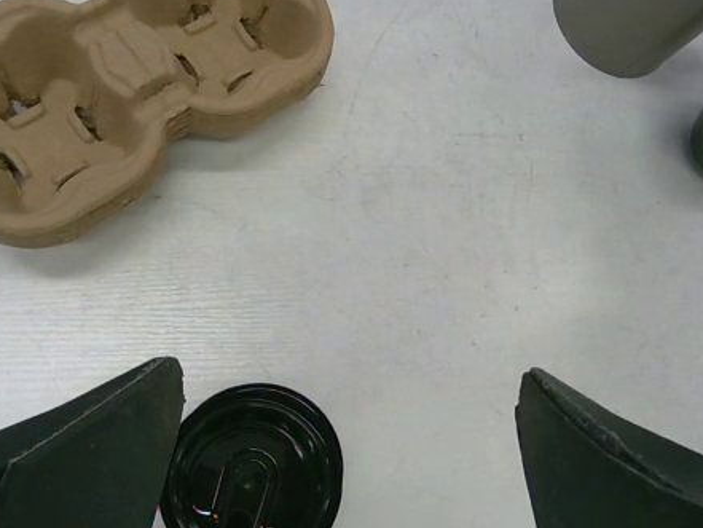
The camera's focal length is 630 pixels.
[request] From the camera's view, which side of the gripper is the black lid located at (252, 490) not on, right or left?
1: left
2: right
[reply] 2
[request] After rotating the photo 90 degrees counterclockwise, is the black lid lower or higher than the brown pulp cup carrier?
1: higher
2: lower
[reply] 1
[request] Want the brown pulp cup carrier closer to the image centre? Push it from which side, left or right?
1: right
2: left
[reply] 2
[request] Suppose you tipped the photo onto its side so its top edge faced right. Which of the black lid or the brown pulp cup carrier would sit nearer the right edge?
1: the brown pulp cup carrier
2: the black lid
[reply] 1
